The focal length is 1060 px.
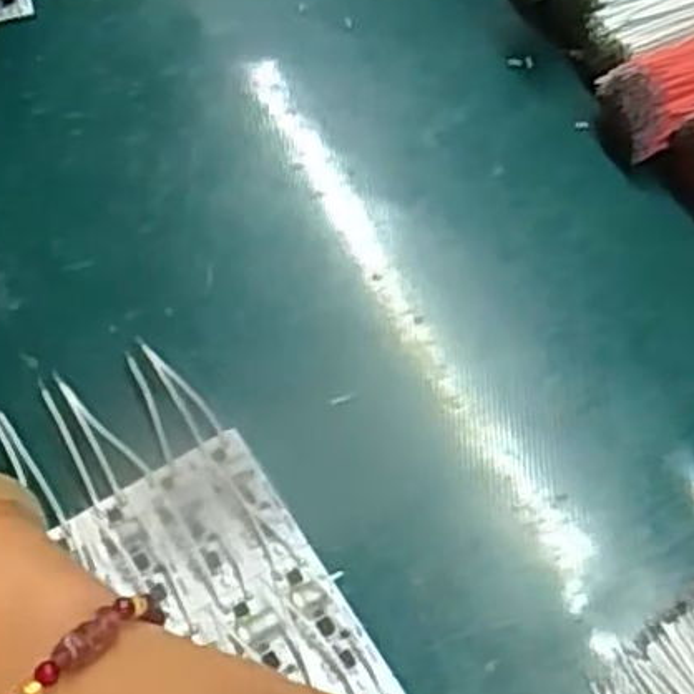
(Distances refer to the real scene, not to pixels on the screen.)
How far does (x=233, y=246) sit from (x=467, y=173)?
9.1 centimetres

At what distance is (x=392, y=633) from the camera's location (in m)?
0.308

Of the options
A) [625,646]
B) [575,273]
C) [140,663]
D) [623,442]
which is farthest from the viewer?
[575,273]

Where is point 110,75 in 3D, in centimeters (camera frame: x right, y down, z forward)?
(-9.5, -10.9, 42.9)

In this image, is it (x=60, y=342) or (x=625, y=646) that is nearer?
(x=625, y=646)

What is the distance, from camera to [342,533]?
0.326 metres

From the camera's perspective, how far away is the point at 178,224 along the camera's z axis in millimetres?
390

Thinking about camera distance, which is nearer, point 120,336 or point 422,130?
point 120,336

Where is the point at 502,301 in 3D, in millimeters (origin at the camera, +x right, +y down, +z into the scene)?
(53, -16, 363)

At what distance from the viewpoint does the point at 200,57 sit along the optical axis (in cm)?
43.3

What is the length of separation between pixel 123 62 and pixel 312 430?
0.610 feet

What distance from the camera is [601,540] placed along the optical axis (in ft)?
1.046

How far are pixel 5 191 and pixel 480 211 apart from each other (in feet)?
0.580

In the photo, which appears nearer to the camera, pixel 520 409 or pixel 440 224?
pixel 520 409

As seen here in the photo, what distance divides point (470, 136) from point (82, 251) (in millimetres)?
151

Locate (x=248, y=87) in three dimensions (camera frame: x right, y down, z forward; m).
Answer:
(-0.039, -0.102, 0.417)

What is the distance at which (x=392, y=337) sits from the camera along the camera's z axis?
358 millimetres

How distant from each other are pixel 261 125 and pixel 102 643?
0.717 feet

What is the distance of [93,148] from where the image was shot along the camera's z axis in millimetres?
408

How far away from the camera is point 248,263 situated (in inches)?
14.93

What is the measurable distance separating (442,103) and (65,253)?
0.153 meters

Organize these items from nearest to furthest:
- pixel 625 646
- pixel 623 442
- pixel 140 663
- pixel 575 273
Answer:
pixel 140 663
pixel 625 646
pixel 623 442
pixel 575 273

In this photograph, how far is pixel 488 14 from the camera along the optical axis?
0.435 metres
